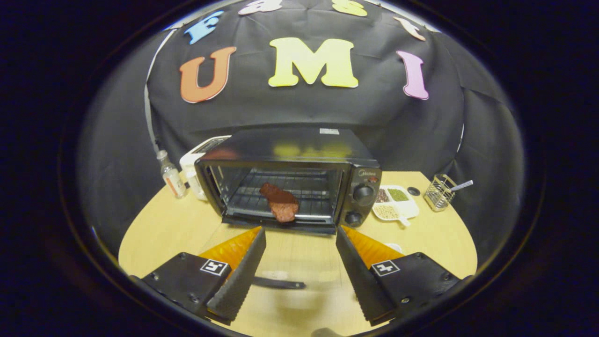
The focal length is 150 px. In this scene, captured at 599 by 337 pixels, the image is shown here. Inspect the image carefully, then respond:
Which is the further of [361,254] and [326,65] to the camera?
[326,65]

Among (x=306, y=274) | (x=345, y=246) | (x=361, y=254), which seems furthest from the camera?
(x=306, y=274)

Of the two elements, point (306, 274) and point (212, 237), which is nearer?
point (306, 274)

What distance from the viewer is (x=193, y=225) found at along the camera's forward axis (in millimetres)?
308

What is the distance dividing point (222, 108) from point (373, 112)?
0.641 m

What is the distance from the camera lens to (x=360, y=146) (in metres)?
0.288

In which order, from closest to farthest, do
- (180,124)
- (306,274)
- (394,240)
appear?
(306,274)
(394,240)
(180,124)

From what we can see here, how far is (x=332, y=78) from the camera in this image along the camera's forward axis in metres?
0.482

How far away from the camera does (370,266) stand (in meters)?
0.072

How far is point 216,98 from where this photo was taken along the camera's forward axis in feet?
1.625

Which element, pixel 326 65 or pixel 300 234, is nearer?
pixel 300 234

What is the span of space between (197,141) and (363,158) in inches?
28.04

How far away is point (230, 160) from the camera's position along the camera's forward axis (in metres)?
0.233

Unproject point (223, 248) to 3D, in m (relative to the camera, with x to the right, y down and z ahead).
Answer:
(-0.064, 0.071, 0.092)

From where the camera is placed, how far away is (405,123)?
54.3cm

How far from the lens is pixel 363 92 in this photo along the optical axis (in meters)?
0.500

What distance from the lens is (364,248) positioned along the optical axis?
9.7 cm

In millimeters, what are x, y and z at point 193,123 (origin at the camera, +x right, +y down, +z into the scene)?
(-522, -256, 534)

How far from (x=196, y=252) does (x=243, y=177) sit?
0.282 metres

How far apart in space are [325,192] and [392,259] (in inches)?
12.63

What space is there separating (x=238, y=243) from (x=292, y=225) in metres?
0.214

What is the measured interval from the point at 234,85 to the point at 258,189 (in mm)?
502

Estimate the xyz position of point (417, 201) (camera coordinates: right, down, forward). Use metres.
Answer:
(0.377, 0.118, 0.384)
